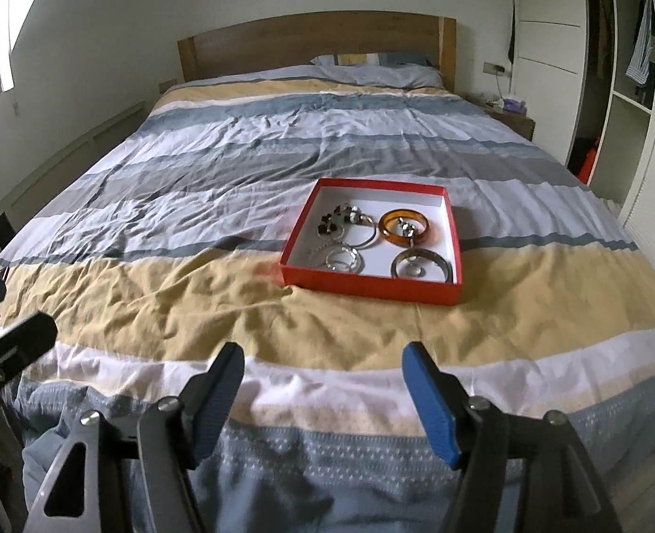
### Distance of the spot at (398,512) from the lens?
approx. 15.9 centimeters

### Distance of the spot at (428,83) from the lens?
approx. 130.1 centimeters

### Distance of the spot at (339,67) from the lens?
approx. 137.4 centimeters

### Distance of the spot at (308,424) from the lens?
approx. 21.3 centimeters

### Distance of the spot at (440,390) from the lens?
approx. 8.2 centimeters

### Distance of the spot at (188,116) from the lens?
approx. 112.8 centimeters

